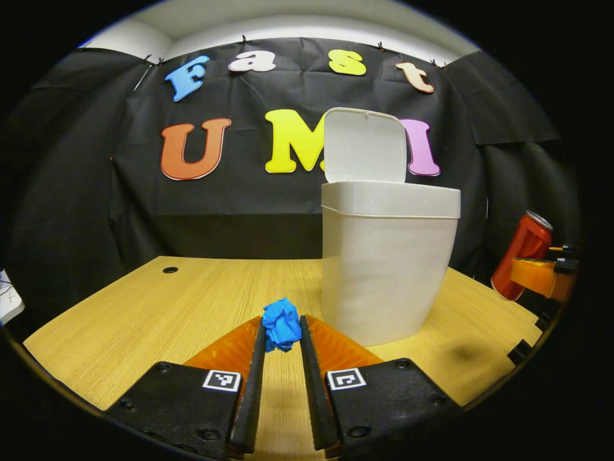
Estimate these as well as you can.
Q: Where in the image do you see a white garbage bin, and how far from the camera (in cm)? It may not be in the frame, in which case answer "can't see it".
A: column 386, row 269, 22.3 cm
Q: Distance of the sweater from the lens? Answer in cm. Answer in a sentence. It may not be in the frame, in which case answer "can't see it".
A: can't see it
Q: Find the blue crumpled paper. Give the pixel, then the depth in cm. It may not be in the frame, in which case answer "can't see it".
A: column 281, row 323, 12.2 cm
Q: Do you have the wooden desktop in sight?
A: yes
